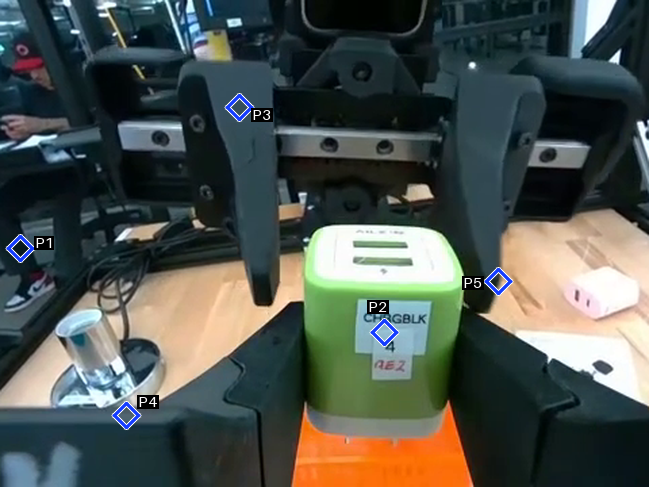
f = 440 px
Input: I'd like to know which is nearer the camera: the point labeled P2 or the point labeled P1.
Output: the point labeled P2
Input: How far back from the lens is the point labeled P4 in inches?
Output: 1.4 inches
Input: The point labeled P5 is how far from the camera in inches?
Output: 3.9 inches
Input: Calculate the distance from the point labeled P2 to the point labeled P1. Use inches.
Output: 110.1 inches
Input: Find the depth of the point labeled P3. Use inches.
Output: 5.1 inches
